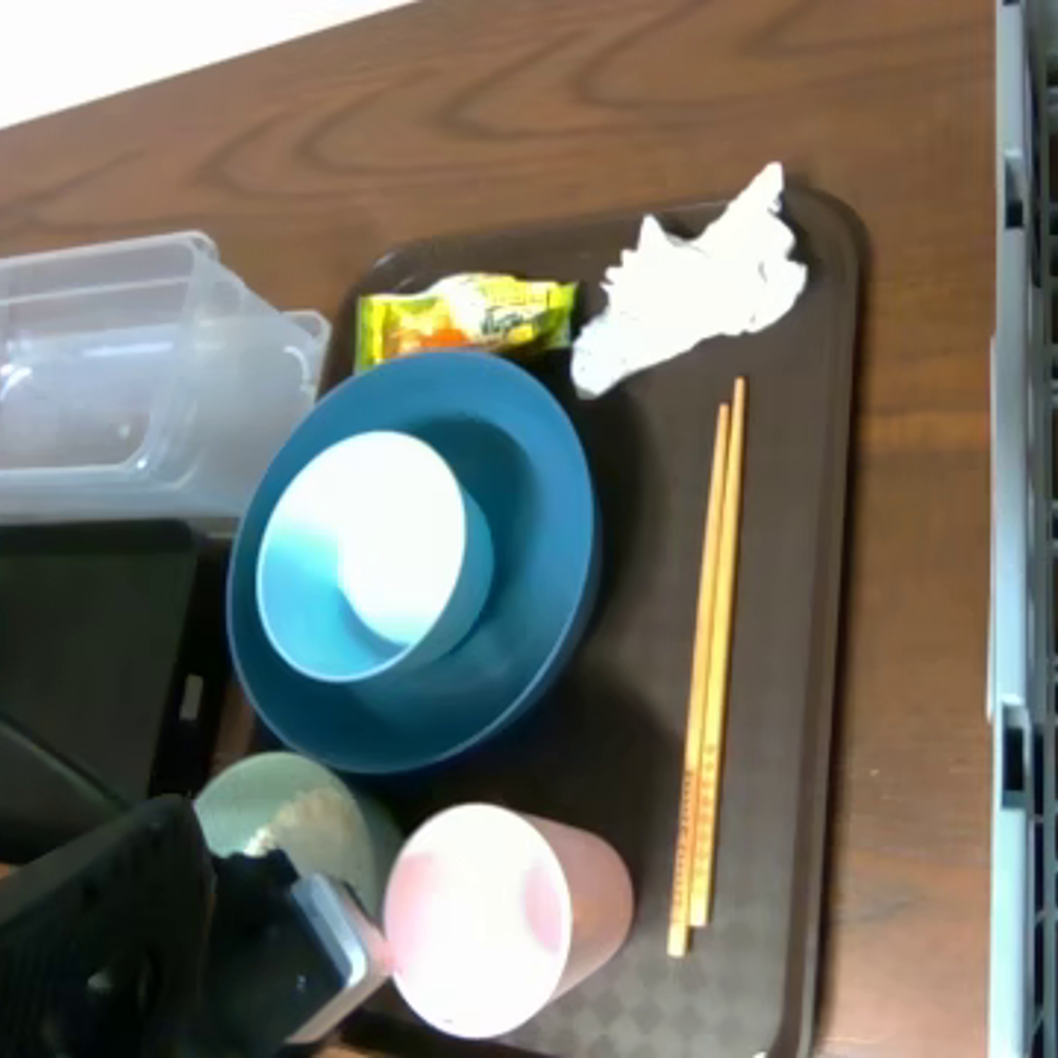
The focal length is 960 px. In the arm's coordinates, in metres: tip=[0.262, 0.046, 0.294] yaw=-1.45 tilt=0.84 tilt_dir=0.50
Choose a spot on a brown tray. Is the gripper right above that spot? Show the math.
Brown tray: at (580, 765)
Going straight down, the gripper lands at: (963, 861)
Gap right in the picture ≈ -0.161 m
Gap up in the picture ≈ 0.040 m
Picture right, in the arm's axes = (cos(yaw), sin(yaw)) = (cos(-1.45), sin(-1.45)) = (0.121, -0.993)
Picture up, in the arm's axes = (-sin(yaw), cos(yaw)) = (0.993, 0.121)
Move = gap right × picture right + gap up × picture up = -0.161 × (0.121, -0.993) + 0.040 × (0.993, 0.121) = (0.020, 0.165) m
Target = tip + move = (0.262, 0.046) + (0.020, 0.165) = (0.282, 0.211) m
Length of the move = √(0.020² + 0.165²) = 0.166 m
Lined up (within 0.02 m)? 0.166 ≥ 0.02, so no
